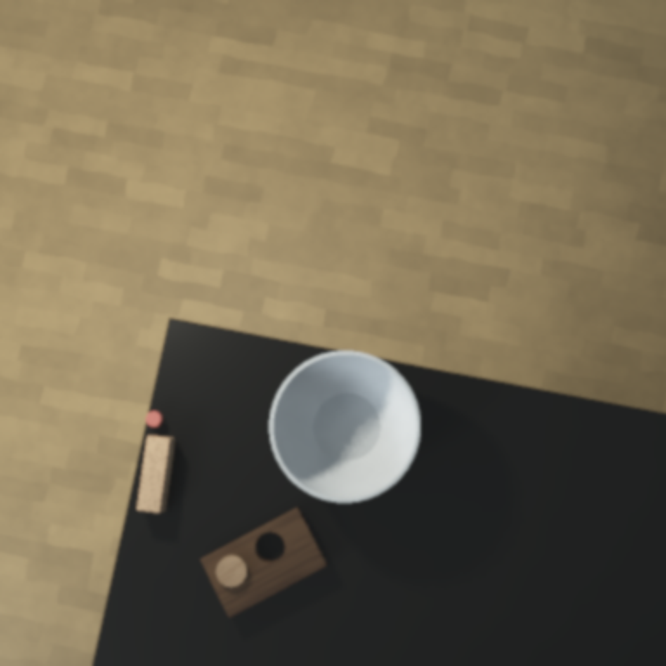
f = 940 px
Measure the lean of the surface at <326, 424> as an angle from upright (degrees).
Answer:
90
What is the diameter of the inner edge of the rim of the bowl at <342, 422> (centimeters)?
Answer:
15.3
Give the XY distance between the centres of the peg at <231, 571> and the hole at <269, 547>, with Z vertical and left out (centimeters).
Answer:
4.8
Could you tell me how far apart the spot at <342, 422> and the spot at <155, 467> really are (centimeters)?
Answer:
21.1
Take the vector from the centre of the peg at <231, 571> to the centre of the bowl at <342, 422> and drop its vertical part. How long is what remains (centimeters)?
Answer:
19.9
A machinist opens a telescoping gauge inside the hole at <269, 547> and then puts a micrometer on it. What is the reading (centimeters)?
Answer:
3.3
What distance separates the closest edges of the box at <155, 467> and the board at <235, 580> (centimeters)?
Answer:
6.7
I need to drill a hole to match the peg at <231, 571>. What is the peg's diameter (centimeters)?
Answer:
3.3
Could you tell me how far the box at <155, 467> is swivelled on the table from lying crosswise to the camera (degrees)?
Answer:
83
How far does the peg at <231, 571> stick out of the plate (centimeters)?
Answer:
0.6
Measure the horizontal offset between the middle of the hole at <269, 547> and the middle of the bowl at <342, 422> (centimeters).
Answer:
15.5
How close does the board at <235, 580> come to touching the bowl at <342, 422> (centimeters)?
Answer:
3.5
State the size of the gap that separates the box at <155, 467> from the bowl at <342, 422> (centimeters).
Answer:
11.7
